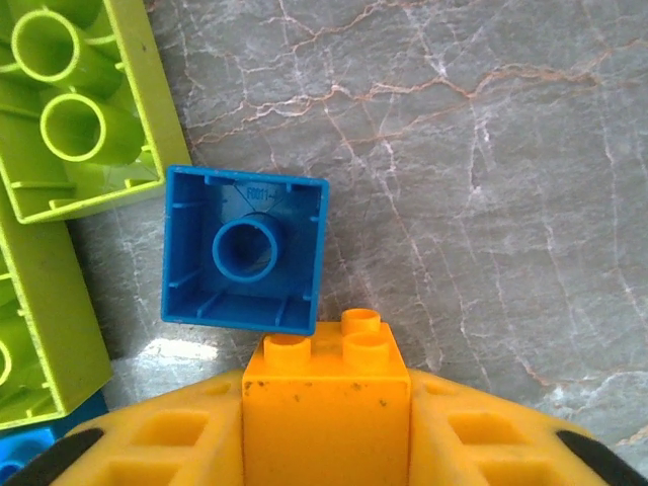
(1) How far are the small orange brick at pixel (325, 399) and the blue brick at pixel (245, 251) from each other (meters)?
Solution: 0.041 m
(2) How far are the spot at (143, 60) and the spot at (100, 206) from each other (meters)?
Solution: 0.032 m
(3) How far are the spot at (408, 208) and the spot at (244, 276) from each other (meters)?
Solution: 0.044 m
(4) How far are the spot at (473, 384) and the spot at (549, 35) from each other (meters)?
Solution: 0.090 m
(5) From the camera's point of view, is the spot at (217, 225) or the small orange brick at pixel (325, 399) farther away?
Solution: The spot at (217, 225)
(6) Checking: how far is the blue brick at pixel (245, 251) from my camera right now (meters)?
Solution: 0.097 m
